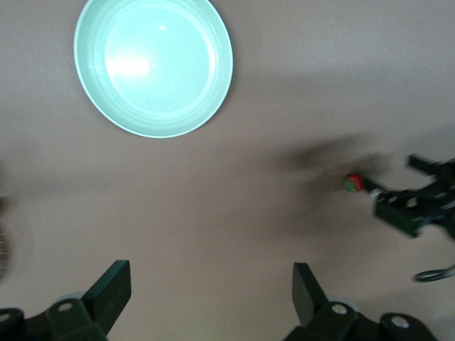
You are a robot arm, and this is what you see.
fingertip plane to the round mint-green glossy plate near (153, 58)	22 centimetres.
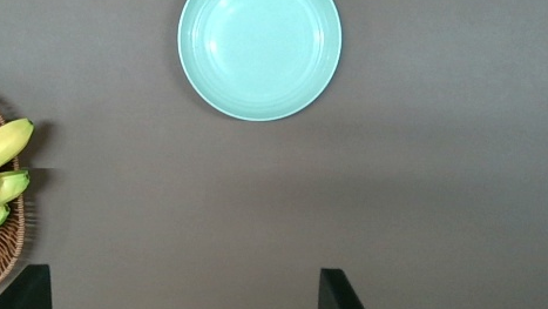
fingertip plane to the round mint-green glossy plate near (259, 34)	42 centimetres.
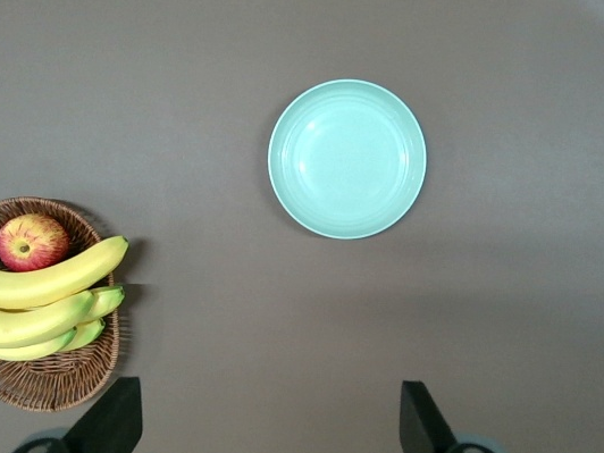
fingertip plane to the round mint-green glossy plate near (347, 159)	42 centimetres.
